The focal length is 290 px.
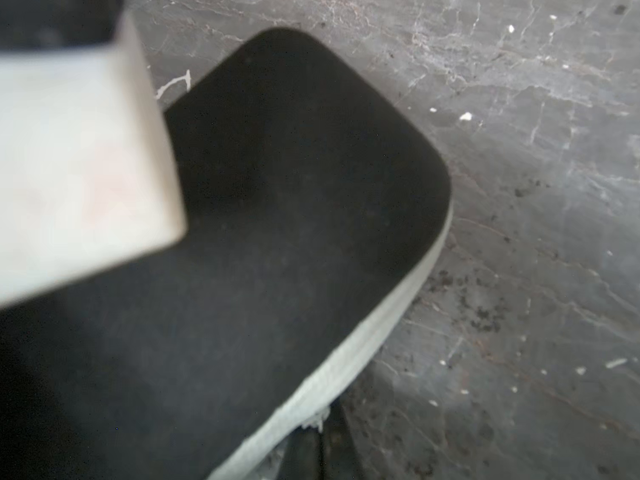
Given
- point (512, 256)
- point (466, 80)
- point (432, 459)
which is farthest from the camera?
point (466, 80)

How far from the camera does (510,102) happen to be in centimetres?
14.1

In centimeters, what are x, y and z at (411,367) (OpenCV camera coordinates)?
(3.3, 4.3, 10.2)

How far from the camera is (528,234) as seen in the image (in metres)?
0.12

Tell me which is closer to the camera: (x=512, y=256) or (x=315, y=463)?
(x=315, y=463)

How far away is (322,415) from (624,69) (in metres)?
0.21

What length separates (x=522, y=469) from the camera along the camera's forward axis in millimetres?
90

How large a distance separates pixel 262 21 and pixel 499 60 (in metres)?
0.14

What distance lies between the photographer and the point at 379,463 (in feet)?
0.30

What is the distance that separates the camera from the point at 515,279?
0.11 metres

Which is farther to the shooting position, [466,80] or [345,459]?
[466,80]

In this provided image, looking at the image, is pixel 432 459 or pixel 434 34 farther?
pixel 434 34

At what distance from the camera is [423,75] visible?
15.1 centimetres

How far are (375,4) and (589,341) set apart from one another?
0.19 metres

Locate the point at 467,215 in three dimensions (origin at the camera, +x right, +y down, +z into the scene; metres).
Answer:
(0.064, -0.010, 0.121)

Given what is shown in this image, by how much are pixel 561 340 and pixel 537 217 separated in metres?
0.05

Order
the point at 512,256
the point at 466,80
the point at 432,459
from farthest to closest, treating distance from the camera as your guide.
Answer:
the point at 466,80 → the point at 512,256 → the point at 432,459

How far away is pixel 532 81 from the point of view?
0.14m

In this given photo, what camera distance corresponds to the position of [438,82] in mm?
148

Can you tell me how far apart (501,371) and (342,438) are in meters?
0.07

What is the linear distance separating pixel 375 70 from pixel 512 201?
0.308ft

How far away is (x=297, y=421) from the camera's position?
74mm

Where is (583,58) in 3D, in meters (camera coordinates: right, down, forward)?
(0.140, -0.090, 0.149)
